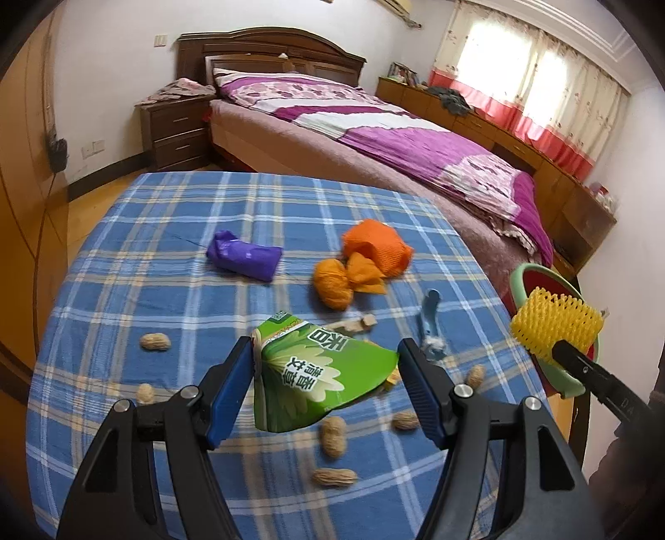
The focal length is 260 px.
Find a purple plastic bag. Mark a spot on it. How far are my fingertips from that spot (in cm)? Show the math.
Where the fingertips would meet: pixel (329, 341), depth ≈ 13.1 cm
Purple plastic bag: pixel (254, 261), depth ≈ 23.7 cm
Forward = object depth - fingertip depth = 23.7 - 13.1 = 10.6 cm
Right of the fingertips ≈ -7.1 cm
Down from the fingertips ≈ -4.8 cm
Straight-line distance = √(forward² + right² + down²) = √(10.6² + (-7.1)² + (-4.8)²) = 13.6 cm
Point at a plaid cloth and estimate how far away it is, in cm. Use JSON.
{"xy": [141, 274], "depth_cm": 21.3}
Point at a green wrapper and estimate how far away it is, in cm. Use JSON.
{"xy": [312, 370], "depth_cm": 9.8}
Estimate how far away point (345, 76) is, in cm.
214.9
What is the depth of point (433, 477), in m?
0.14
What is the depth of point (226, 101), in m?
1.25
